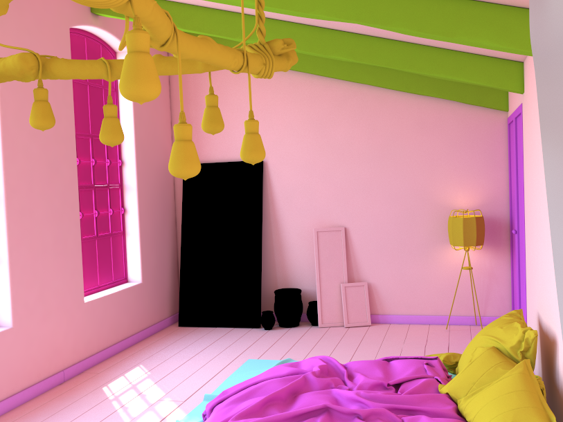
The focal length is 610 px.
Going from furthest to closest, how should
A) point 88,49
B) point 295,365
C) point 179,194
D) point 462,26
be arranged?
point 179,194
point 88,49
point 295,365
point 462,26

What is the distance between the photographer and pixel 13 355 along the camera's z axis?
18.2ft

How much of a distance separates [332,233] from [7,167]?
405cm

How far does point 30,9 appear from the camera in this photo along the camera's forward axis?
5.86m

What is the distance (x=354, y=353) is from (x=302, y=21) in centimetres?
354

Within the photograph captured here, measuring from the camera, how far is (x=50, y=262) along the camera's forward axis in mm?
6056

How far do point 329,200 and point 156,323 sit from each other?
278cm

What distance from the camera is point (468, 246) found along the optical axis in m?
7.32

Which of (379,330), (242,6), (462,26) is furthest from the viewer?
(379,330)

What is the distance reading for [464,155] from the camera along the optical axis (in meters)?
7.61

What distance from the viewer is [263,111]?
829cm

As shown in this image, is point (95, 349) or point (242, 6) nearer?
point (242, 6)

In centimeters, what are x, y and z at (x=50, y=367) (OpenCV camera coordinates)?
(-223, 152, 603)

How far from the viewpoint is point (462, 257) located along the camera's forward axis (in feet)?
25.2

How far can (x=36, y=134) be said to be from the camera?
19.4ft

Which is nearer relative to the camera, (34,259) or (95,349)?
(34,259)

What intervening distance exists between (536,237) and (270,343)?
343 centimetres

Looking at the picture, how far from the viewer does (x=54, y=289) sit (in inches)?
240

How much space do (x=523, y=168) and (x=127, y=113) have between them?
4704 millimetres

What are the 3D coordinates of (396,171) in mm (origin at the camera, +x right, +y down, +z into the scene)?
(1478, -512, 7846)

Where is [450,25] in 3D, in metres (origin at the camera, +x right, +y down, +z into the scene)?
(1.13, -1.24, 4.06)

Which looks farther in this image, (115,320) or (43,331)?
(115,320)

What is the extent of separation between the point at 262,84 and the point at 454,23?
4.47m
